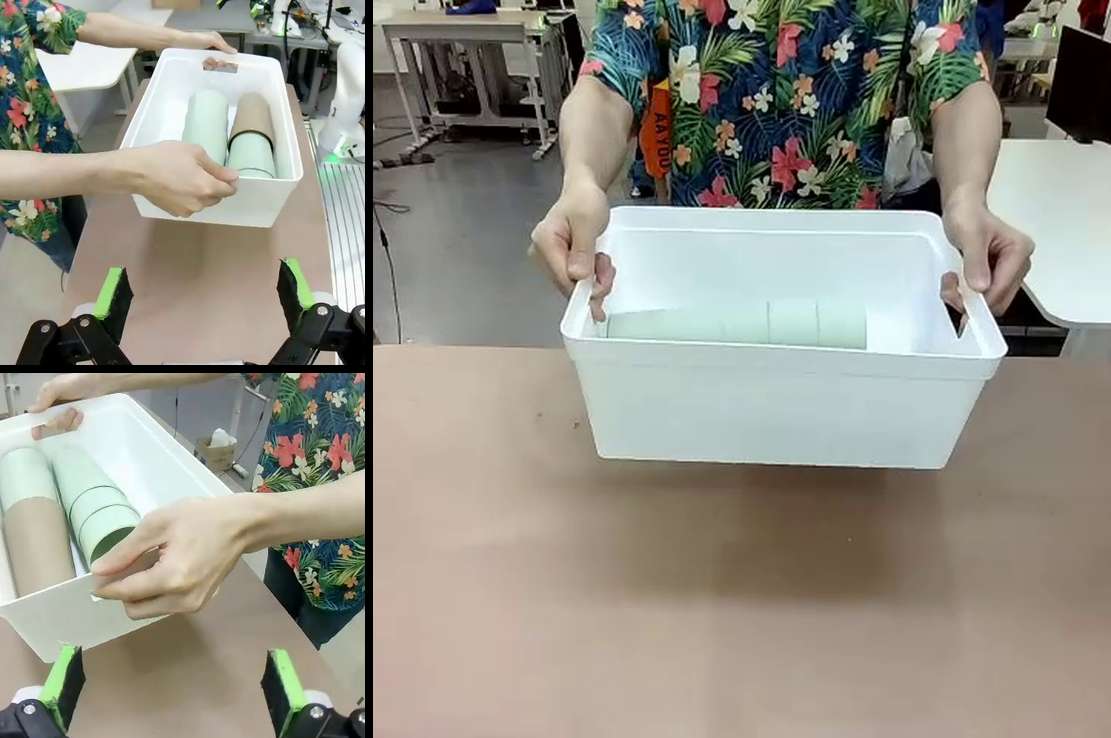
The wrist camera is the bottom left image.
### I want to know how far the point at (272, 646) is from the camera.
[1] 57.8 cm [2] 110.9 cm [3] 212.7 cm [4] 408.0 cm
1

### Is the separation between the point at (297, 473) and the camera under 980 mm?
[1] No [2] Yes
2

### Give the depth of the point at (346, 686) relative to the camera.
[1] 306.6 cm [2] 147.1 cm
2

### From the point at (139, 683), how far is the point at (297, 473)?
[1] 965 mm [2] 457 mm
2

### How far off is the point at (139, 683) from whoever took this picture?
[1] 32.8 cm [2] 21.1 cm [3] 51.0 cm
3

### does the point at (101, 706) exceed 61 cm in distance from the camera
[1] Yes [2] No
2

